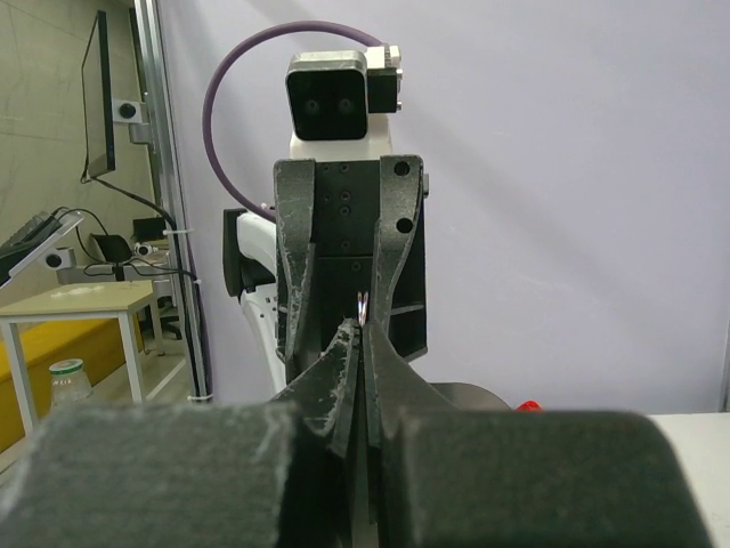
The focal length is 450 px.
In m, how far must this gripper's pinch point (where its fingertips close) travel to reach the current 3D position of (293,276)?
0.06

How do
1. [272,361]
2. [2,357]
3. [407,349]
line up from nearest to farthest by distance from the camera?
[407,349]
[272,361]
[2,357]

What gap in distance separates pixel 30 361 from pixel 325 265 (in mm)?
2698

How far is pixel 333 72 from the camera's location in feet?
0.74

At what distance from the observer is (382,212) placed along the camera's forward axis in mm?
215

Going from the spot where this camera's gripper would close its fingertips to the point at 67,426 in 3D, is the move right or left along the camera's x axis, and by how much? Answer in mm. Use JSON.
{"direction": "left", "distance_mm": 21}

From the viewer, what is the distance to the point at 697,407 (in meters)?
0.86

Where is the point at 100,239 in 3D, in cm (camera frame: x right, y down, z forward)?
(-210.7, -30.0, 349.0)

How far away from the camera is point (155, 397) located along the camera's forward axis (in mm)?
2261

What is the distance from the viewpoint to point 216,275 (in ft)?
2.66

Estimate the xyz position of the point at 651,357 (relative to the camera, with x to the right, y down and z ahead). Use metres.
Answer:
(0.543, 0.154, 0.838)

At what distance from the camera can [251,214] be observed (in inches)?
21.45

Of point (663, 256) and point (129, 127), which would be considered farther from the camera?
point (663, 256)

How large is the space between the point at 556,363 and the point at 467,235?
0.999ft

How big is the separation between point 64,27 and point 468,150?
12.609 ft

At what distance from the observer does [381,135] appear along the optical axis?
0.836ft

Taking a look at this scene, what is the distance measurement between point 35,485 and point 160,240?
163.15 inches

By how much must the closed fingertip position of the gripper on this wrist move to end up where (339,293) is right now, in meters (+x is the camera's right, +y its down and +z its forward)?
(-0.013, -0.009, 0.086)

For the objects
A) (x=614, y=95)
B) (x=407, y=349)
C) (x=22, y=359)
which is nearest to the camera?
(x=407, y=349)

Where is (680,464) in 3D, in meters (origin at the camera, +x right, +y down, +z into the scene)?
(0.022, 0.013, 0.031)

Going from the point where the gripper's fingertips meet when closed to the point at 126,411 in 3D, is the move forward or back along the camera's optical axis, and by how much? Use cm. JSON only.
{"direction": "back", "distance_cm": 11.5}

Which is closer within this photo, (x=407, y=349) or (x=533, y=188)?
(x=407, y=349)

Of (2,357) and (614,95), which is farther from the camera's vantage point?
(2,357)

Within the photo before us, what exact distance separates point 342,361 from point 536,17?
0.80m

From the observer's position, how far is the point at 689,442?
0.71 meters

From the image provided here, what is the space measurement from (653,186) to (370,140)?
71.8 centimetres

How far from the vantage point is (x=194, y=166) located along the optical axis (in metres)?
0.77
